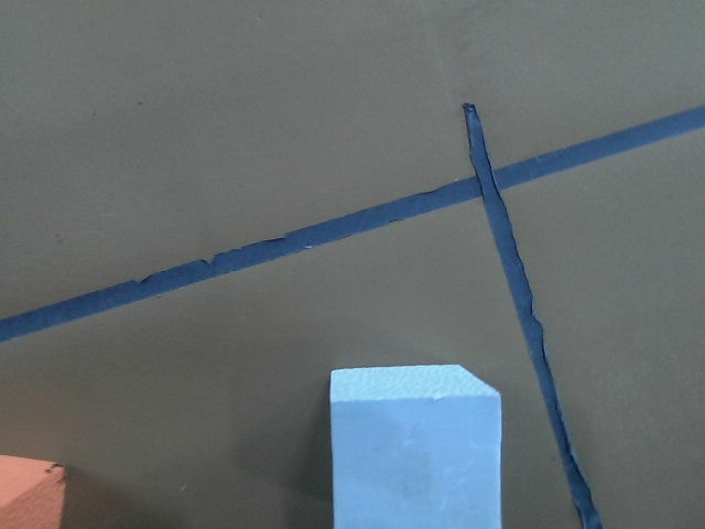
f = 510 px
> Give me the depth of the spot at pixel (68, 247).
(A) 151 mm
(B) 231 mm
(B) 231 mm
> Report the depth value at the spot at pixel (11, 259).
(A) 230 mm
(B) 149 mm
(A) 230 mm
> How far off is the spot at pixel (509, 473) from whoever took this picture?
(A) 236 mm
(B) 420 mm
(A) 236 mm
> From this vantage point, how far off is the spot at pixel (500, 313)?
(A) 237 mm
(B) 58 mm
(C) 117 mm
(A) 237 mm
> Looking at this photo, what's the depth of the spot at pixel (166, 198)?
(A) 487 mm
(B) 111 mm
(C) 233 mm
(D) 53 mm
(C) 233 mm
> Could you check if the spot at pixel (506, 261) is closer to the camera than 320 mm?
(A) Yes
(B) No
(A) Yes
